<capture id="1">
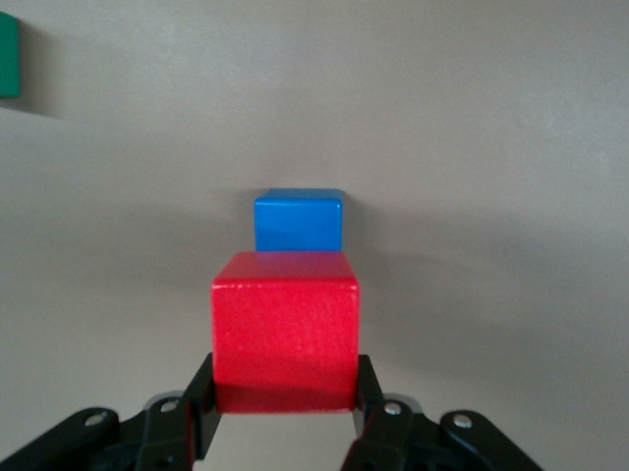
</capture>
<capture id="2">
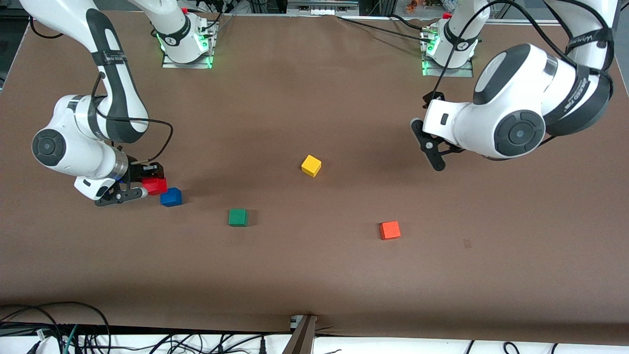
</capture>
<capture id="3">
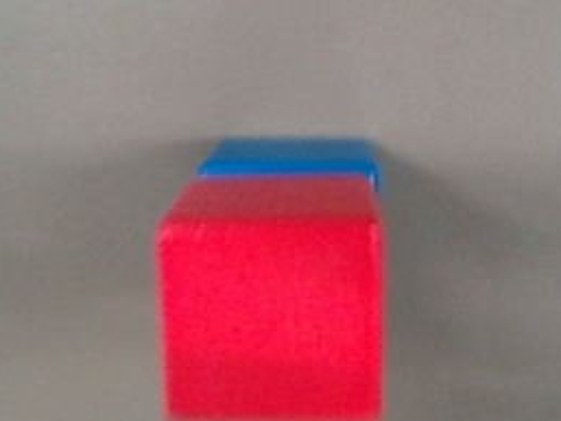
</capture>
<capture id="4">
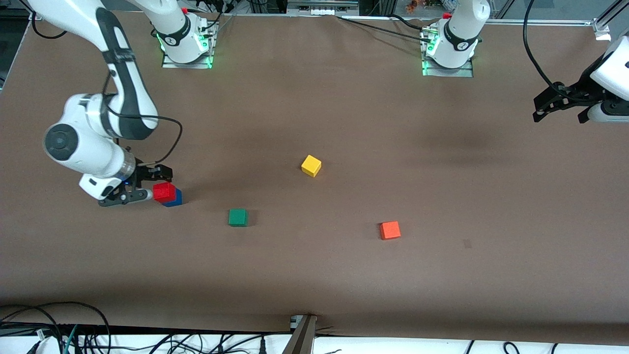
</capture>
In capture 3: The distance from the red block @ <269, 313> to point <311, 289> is 1.1 cm.
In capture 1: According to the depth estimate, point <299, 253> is 17.7 cm from the camera.
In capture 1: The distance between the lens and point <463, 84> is 23.7 cm.
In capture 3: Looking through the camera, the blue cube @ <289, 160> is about 25.2 cm away.
